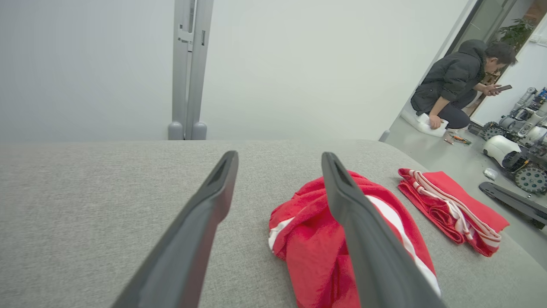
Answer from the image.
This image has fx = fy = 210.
Distance from camera: which is greater, pixel x=483, y=133 or pixel x=431, y=236?

pixel x=483, y=133

Pixel x=323, y=87 nearer to the lens than pixel x=454, y=121? Write 1 for yes and 0 for no.

1

I'd like the distance from the camera to pixel x=289, y=46. Answer in cm. Round it.

61 centimetres

Looking at this photo, is pixel x=44, y=165 farther from the camera than pixel x=455, y=257? Write 1 for yes and 0 for no.

0

